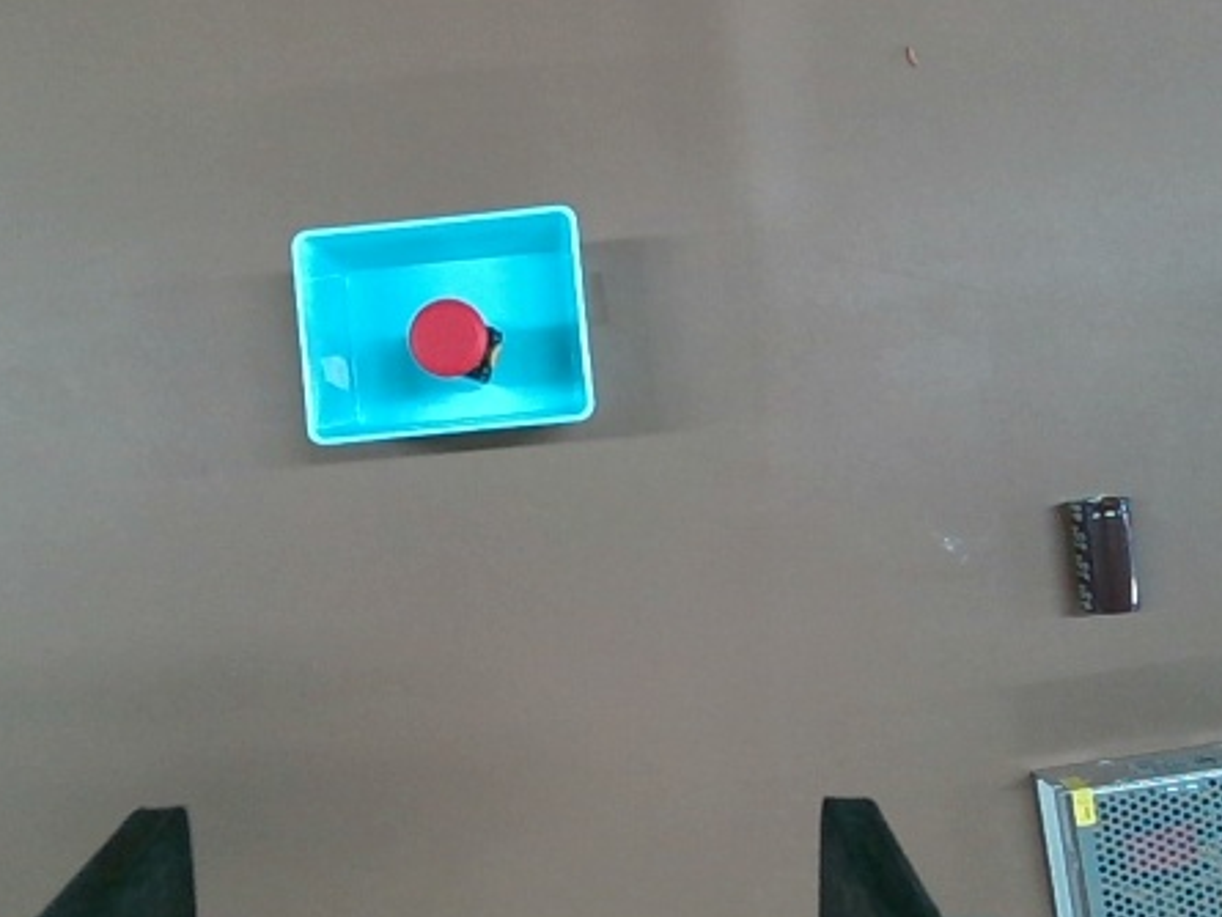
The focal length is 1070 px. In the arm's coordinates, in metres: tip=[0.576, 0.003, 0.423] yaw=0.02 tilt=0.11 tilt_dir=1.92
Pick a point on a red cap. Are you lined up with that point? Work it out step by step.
Red cap: at (446, 339)
Going straight down, the gripper lands at: (591, 550)
Offset right in the picture ≈ -0.067 m
Offset up in the picture ≈ 0.112 m
Picture right, in the arm's axes = (cos(yaw), sin(yaw)) = (cos(0.02), sin(0.02)) = (1.000, 0.020)
Picture up, in the arm's axes = (-sin(yaw), cos(yaw)) = (-0.020, 1.000)
Move = offset right × picture right + offset up × picture up = -0.067 × (1.000, 0.020) + 0.112 × (-0.020, 1.000) = (-0.069, 0.111) m
Target = tip + move = (0.576, 0.003) + (-0.069, 0.111) = (0.507, 0.114) m
Length of the move = √((-0.069)² + 0.111²) = 0.131 m
Lined up (within 0.02 m)? 0.131 ≥ 0.02, so no
